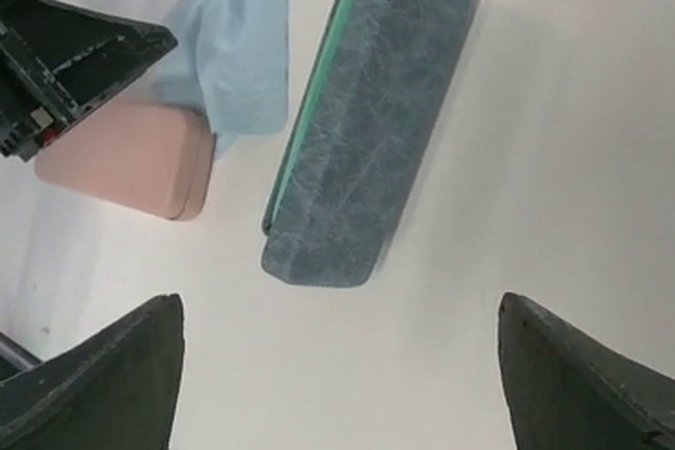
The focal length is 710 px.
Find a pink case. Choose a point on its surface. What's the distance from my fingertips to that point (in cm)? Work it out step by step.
Where the fingertips would meet: pixel (328, 299), depth ~ 14.9 cm
Pink case: pixel (140, 155), depth ~ 46.0 cm
Ahead = object depth - fingertip depth = 46.0 - 14.9 = 31.1 cm
Right of the fingertips ~ -12.4 cm
Down from the fingertips ~ -5.8 cm
Total distance = sqrt(ahead**2 + right**2 + down**2) = sqrt(31.1**2 + (-12.4)**2 + (-5.8)**2) = 34.0 cm
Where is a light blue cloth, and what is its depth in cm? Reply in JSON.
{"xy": [224, 71], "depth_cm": 44.8}
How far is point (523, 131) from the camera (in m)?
0.333
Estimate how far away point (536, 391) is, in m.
0.119
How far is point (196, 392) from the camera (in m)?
0.451
